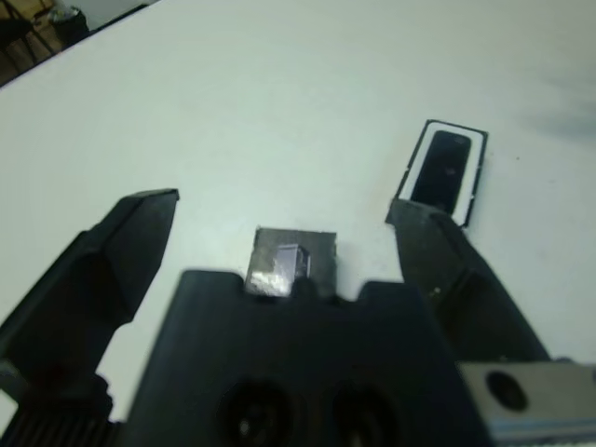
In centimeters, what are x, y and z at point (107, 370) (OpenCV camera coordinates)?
(-10.4, 8.7, 16.3)

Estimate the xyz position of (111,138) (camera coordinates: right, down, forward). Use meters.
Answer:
(-0.182, -0.093, 0.293)

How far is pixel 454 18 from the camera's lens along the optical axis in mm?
405

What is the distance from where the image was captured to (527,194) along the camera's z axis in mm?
216

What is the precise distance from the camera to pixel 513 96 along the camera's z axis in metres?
0.29

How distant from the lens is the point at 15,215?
0.784ft

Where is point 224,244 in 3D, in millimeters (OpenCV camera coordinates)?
(-43, 15, 210)

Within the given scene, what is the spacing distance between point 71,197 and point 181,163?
0.10 meters

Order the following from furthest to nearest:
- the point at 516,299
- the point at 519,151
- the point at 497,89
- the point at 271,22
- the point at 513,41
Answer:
the point at 271,22 → the point at 513,41 → the point at 497,89 → the point at 519,151 → the point at 516,299

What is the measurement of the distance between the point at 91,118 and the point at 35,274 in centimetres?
19.9

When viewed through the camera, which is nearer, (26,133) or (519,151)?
(519,151)

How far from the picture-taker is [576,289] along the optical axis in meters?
0.17

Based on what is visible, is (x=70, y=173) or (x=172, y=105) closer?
(x=70, y=173)

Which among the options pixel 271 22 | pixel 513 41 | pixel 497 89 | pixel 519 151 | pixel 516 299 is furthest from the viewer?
pixel 271 22

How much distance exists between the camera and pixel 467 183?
0.650 feet

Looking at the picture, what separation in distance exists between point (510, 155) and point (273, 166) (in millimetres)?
210

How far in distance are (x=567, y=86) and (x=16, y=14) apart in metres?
2.83

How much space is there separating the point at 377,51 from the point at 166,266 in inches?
14.44

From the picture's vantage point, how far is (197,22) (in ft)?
1.48

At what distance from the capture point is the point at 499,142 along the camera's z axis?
250 mm

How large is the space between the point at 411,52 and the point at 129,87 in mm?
363

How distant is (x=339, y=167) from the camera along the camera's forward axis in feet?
0.81

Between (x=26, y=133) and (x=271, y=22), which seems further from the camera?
(x=271, y=22)
